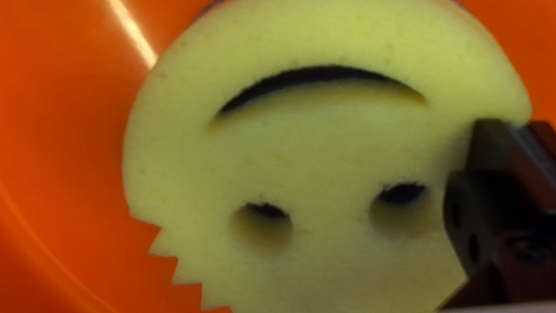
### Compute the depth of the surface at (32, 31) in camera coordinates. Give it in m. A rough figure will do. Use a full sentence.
The depth of the surface at (32, 31) is 0.19 meters.

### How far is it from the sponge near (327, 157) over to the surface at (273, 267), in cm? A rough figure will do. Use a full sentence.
The sponge near (327, 157) and the surface at (273, 267) sit about 4 centimeters from each other.

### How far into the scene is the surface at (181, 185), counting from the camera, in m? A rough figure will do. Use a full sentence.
Relative to the camera, the surface at (181, 185) sits at a depth of 0.16 meters.

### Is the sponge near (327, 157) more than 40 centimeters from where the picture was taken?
No.

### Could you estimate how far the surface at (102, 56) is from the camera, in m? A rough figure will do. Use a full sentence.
Measured from the camera, the surface at (102, 56) is 0.19 meters away.

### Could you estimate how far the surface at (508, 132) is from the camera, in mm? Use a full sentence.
The distance from the camera to the surface at (508, 132) is 145 millimeters.

